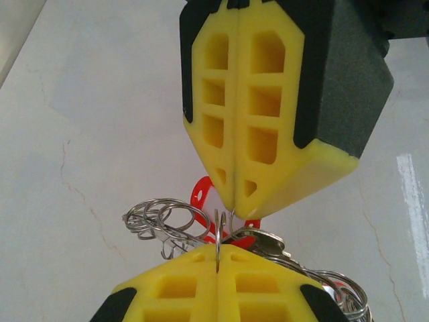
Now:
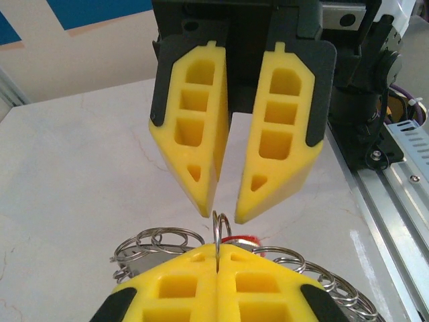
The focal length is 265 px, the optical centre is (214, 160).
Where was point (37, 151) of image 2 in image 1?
[79, 45]
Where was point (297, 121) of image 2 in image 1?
moved
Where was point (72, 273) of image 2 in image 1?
[123, 166]
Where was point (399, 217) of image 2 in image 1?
out of view
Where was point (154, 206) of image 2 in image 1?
hidden
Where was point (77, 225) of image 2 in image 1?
[124, 122]
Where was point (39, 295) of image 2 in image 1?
[96, 182]
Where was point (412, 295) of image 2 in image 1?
out of view
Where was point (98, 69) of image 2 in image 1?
out of view
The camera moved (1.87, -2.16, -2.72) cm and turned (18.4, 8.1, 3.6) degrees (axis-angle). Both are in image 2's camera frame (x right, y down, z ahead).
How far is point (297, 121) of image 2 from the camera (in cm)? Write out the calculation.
Same point in image 1: it moved, so can't triangulate
Estimated depth ≈ 9.5 cm
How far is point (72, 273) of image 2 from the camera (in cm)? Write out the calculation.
Same point in image 1: (123, 166)
Lens distortion: small
Without the rotation = (123, 166) rotated by (-18.4, -8.1, -3.6) degrees = (74, 266)
Parallax in y = 266 - 273 = -7 px, too small to triangulate
Estimated depth ≈ 33.6 cm
